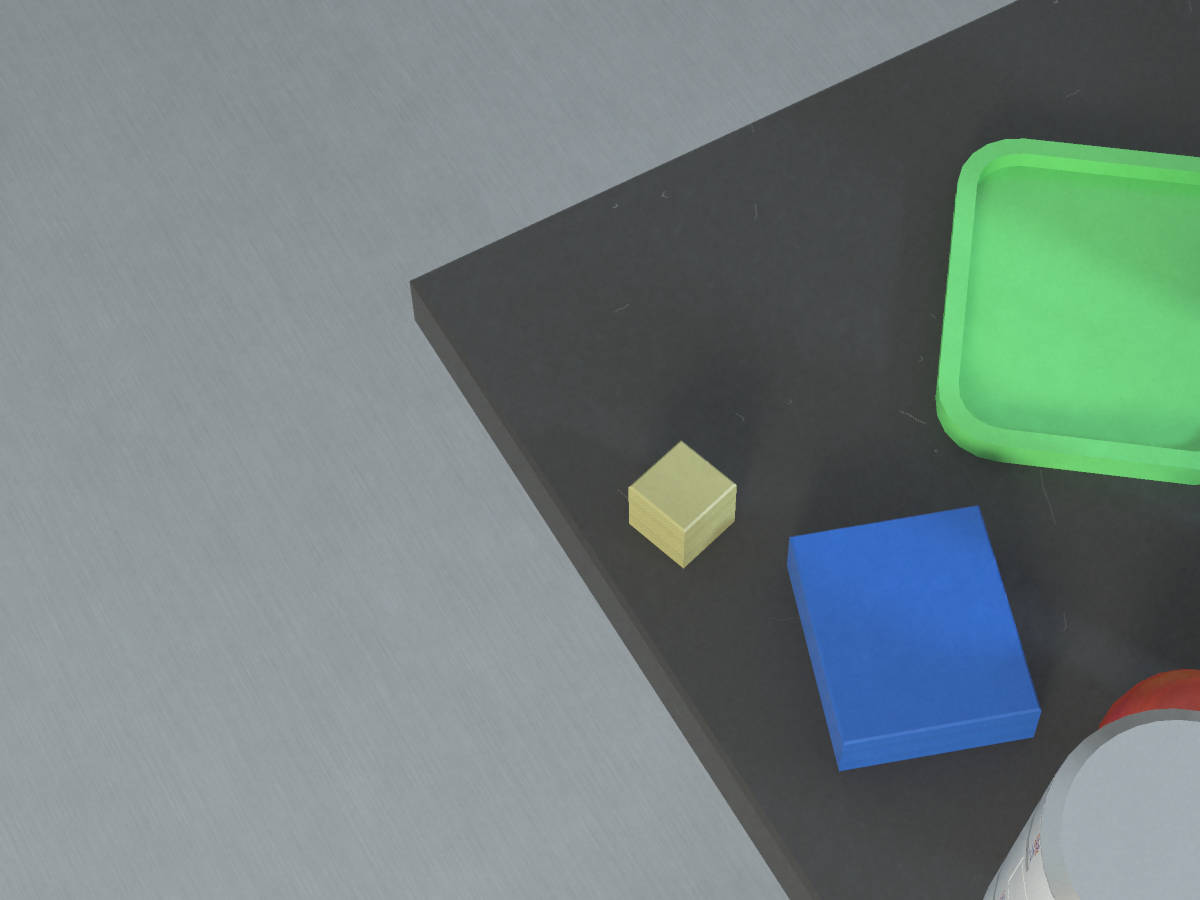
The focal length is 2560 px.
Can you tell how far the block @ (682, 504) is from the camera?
88.3 centimetres
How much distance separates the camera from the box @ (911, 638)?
86.0 centimetres
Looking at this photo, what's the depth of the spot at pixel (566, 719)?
185.0 centimetres
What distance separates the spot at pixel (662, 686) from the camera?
89.3 centimetres
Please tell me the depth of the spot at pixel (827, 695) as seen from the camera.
85.6 centimetres
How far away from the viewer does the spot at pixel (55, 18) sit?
221.0 centimetres
